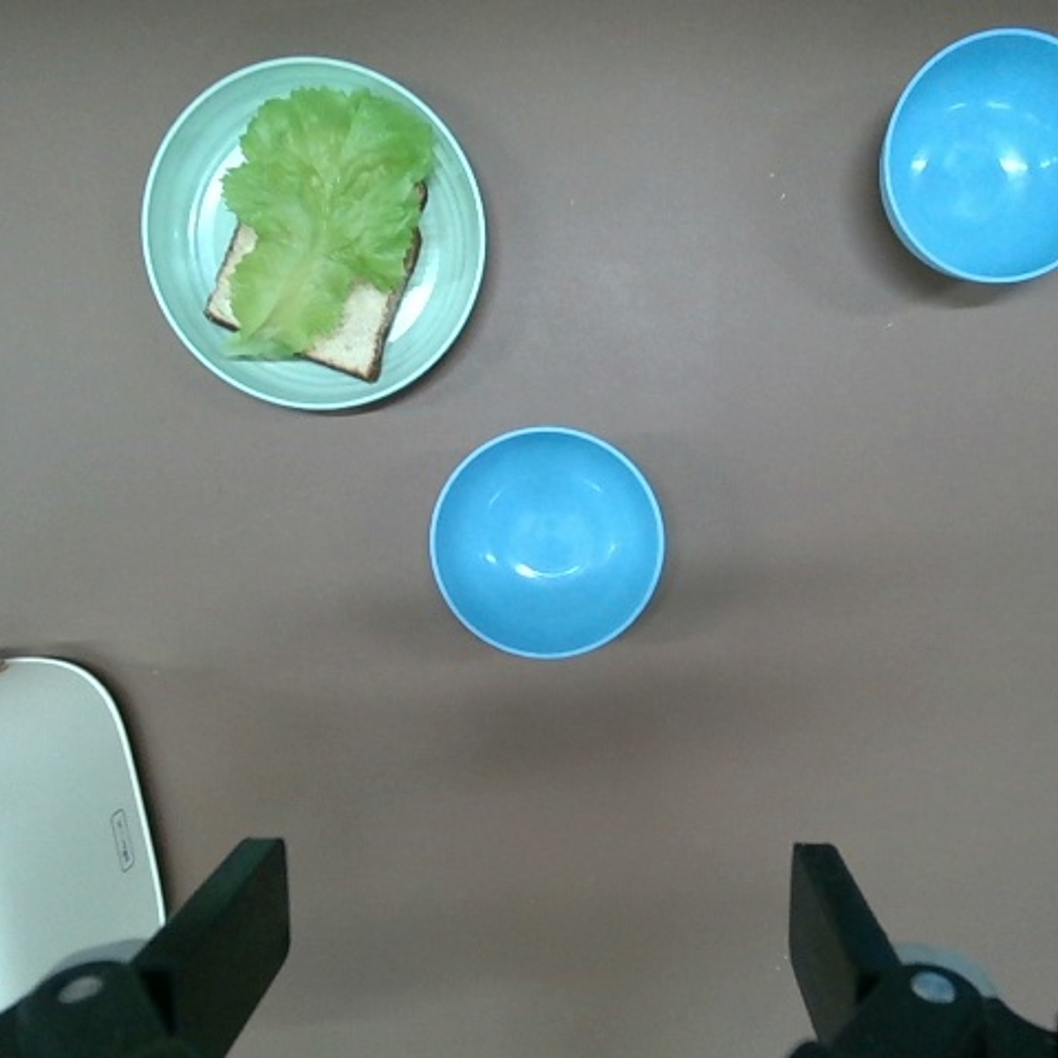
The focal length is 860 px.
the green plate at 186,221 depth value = 50.2 cm.
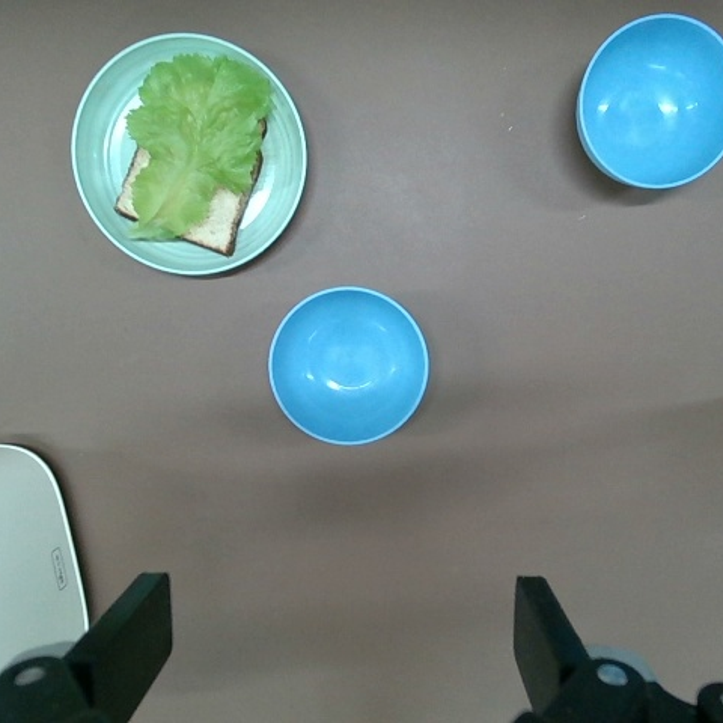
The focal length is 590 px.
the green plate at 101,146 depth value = 50.1 cm.
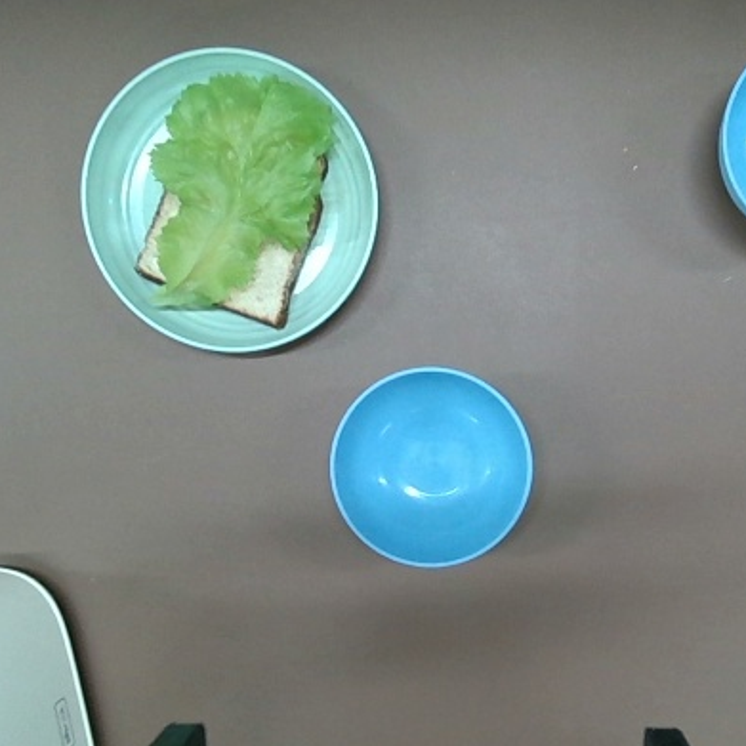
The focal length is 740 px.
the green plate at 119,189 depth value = 50.2 cm.
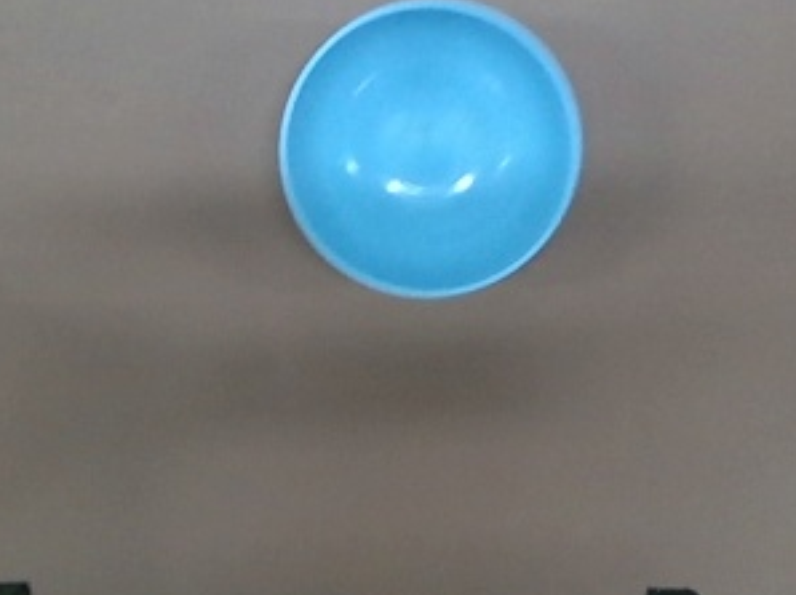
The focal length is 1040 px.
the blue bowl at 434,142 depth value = 50.8 cm.
